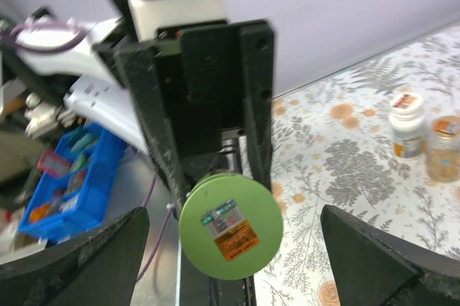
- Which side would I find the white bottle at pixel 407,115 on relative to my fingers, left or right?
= right
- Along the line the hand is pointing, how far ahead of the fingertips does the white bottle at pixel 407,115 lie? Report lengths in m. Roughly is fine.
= 0.26
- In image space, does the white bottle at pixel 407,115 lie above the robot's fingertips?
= yes
